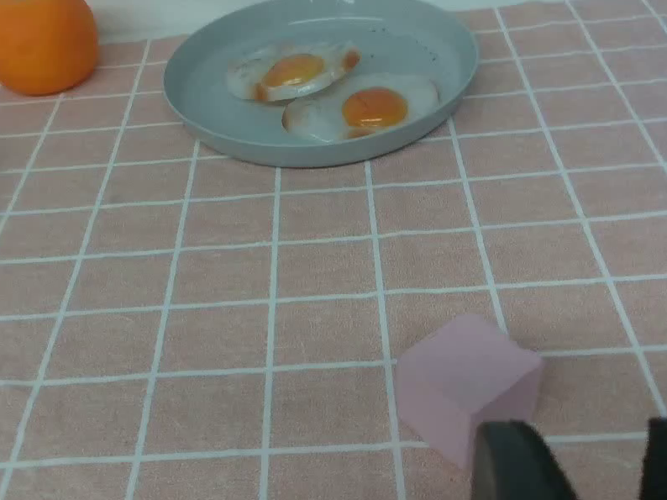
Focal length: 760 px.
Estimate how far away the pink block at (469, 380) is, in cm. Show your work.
Actual size ≈ 5.1 cm
Edge pixels: (422, 439), (506, 335)
Apparent size = √((506 − 422)² + (439 − 335)²) = 134 px
Distance = focal length × actual size / apparent size = 760 × 5.1 / 134 = 28.9 cm
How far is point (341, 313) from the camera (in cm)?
34.6
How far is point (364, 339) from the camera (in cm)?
33.3
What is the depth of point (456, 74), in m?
0.48
